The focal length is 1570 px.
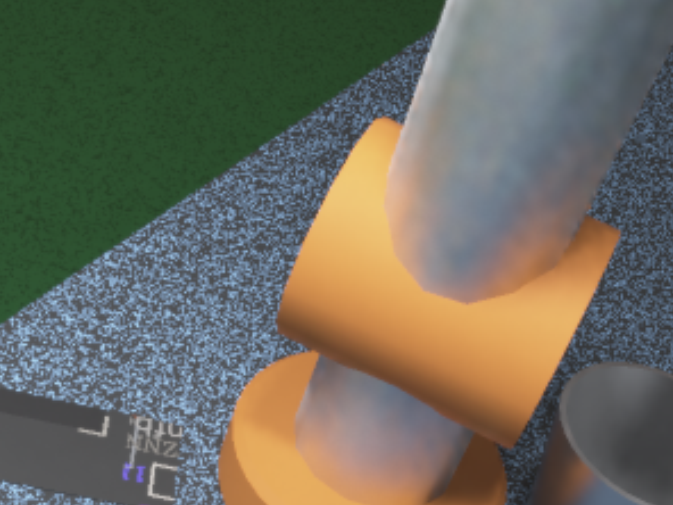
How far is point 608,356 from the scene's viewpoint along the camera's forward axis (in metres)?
0.853

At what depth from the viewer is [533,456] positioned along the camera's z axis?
2.543 ft

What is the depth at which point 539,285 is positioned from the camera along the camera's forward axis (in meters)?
0.587

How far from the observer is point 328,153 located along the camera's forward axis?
0.921 m

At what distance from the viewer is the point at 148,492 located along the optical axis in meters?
0.685

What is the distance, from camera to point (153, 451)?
704 mm

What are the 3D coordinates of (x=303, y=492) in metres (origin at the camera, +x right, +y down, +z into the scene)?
(-0.014, 0.102, 0.664)

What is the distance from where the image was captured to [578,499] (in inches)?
25.98

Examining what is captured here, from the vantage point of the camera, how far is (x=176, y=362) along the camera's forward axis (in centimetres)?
75.3

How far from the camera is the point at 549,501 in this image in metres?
0.681
